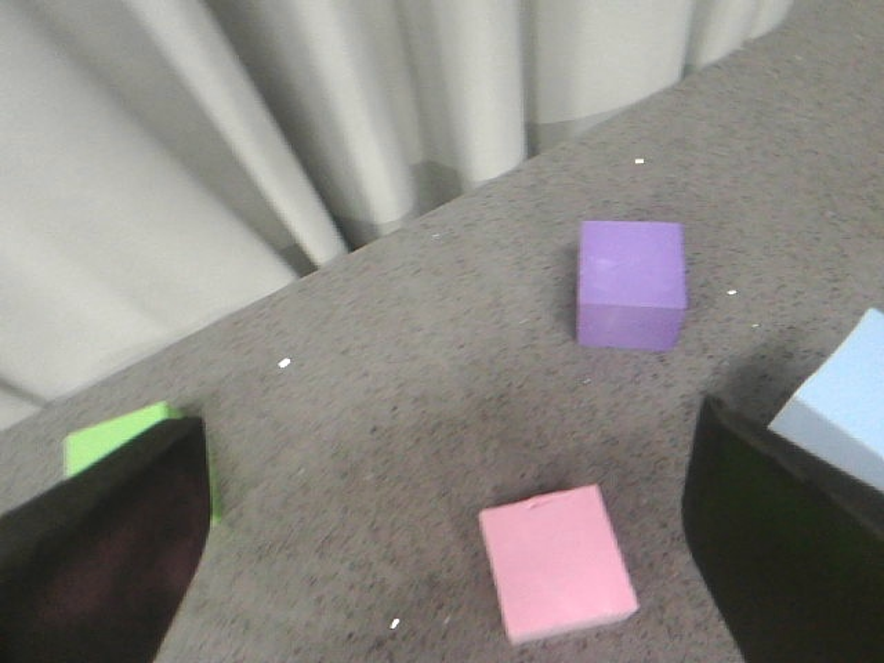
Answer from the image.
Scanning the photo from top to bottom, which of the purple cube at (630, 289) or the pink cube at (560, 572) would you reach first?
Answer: the purple cube
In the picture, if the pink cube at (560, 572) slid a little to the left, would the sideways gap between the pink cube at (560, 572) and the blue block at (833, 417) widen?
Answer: yes
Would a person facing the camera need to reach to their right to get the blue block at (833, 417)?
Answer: no
